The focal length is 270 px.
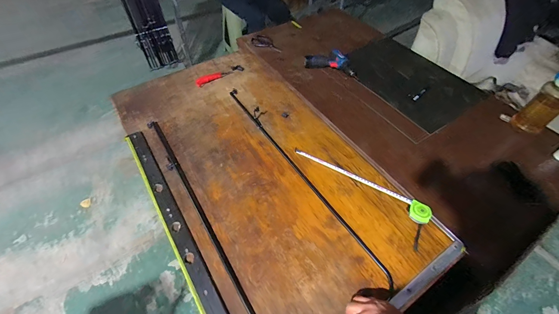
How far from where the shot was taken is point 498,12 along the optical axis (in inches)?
54.41

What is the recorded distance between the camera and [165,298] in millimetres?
1319

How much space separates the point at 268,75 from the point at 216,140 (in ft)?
1.366

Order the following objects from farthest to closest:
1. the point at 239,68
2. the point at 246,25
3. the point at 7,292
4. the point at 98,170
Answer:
the point at 246,25, the point at 98,170, the point at 7,292, the point at 239,68

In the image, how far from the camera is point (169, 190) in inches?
32.02

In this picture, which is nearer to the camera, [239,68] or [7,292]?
[239,68]

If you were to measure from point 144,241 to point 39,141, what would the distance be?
1.181 m

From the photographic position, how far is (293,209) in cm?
78.6

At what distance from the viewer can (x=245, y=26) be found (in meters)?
2.287

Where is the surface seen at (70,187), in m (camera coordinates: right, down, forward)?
(-1.322, 0.195, 1.683)

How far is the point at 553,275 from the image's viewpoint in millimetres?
1418

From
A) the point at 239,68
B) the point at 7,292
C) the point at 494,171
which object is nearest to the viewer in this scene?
the point at 494,171

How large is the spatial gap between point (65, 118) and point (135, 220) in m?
1.113

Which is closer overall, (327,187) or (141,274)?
(327,187)

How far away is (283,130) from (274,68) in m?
0.411

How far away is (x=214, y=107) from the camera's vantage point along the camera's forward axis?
1.049m

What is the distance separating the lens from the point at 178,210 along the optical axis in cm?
77.6

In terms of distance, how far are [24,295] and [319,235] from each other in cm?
158.1

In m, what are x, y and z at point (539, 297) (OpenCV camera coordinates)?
(1.326, 0.719, 1.354)

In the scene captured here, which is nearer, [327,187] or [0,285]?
[327,187]

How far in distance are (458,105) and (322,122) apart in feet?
1.986

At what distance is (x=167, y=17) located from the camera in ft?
6.164

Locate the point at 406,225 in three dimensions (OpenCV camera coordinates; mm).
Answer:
(362, 195, 756)
